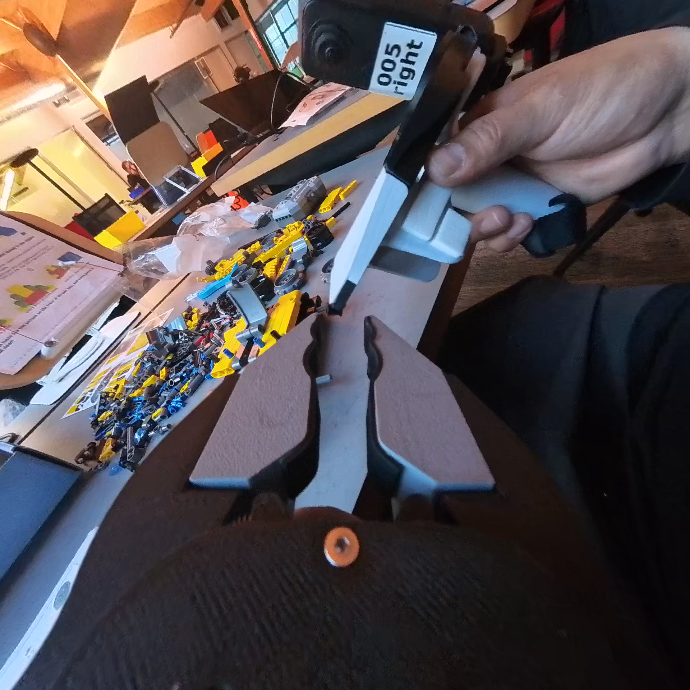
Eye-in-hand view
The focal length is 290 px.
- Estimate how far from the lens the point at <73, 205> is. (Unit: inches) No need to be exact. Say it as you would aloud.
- One hundred ninety-six inches.
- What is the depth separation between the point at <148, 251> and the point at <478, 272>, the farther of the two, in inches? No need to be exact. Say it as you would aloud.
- Twenty-six inches.
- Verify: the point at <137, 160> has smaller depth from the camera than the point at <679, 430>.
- Nope.
